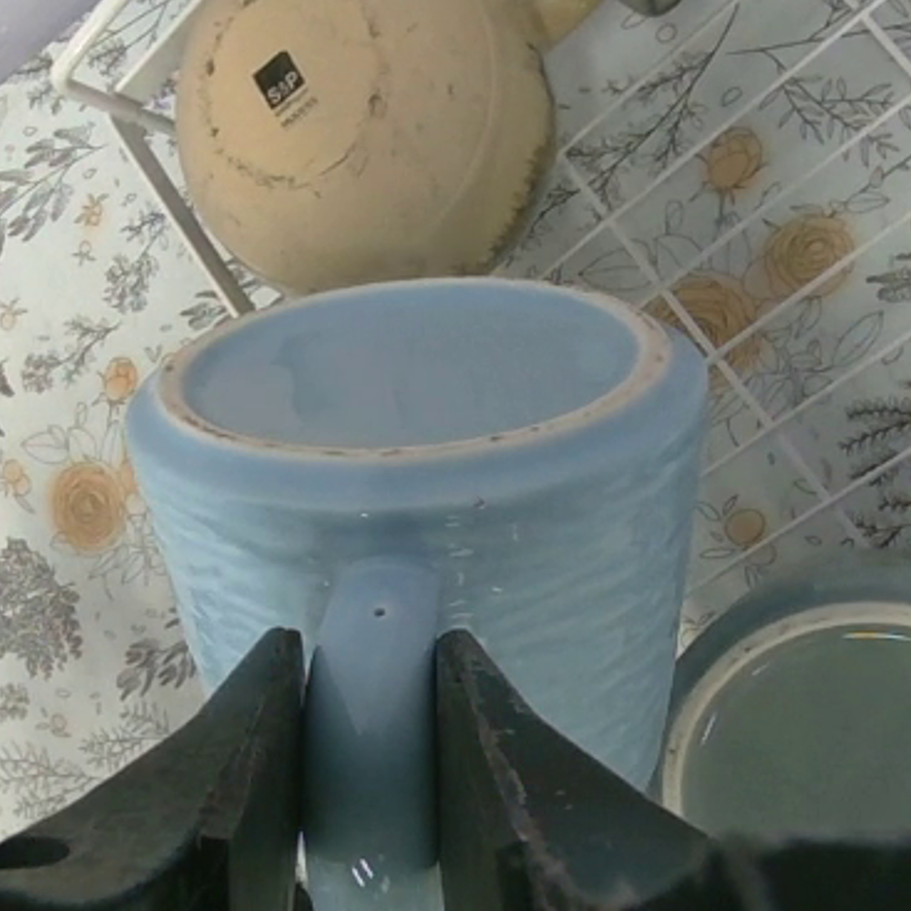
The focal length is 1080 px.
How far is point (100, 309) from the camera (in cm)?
45.0
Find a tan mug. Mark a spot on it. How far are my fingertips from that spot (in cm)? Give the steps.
Where the fingertips would meet: at (369, 651), depth ~ 14.9 cm
Tan mug: at (361, 95), depth ~ 25.2 cm
Ahead = object depth - fingertip depth = 25.2 - 14.9 = 10.3 cm
Right of the fingertips ~ -0.3 cm
Down from the fingertips ~ -11.8 cm
Distance = sqrt(ahead**2 + right**2 + down**2) = sqrt(10.3**2 + (-0.3)**2 + (-11.8)**2) = 15.7 cm
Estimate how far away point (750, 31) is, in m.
0.34
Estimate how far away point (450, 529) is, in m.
0.15
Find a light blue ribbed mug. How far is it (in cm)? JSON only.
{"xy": [500, 495], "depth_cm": 14.9}
